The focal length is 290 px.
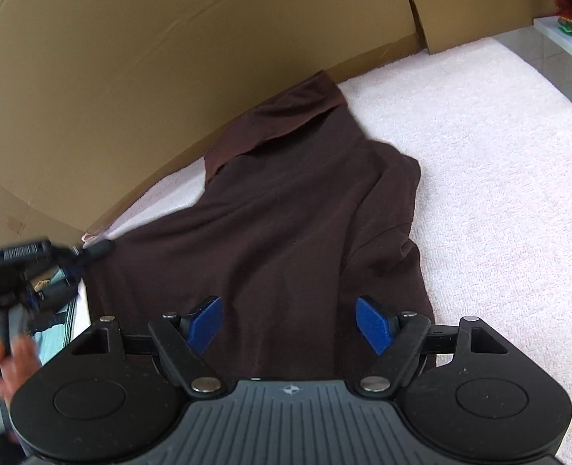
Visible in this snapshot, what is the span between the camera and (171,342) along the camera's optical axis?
75 millimetres

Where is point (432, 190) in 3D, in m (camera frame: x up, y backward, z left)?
(0.032, -0.193, -0.109)

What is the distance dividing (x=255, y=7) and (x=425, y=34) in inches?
7.42

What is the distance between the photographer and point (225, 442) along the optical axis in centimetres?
4.1

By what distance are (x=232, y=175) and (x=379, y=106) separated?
0.17 m

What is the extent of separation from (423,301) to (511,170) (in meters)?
0.12

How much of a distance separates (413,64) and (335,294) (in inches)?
10.98

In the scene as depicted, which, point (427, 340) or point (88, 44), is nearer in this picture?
point (427, 340)

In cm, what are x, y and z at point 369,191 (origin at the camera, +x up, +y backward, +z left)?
(2.9, -19.3, -5.8)

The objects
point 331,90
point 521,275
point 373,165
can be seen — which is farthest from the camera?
point 331,90

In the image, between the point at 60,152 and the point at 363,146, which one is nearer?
the point at 363,146

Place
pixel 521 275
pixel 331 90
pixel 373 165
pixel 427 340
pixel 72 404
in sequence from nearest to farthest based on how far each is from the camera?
pixel 72 404
pixel 427 340
pixel 521 275
pixel 373 165
pixel 331 90

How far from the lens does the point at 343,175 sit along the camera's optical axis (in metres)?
0.21

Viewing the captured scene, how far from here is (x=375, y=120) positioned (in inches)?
10.17

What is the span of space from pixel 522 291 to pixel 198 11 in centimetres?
35.8

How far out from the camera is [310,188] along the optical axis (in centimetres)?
22.0

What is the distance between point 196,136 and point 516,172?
36.3 centimetres

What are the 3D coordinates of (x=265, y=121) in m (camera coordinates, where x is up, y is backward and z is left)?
(0.124, -0.306, 0.024)

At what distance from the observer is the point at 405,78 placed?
26.3 cm

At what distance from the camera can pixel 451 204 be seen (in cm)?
18.1

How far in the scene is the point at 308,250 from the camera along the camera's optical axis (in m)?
0.19

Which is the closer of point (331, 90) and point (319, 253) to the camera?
point (319, 253)

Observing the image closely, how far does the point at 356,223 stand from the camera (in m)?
0.18
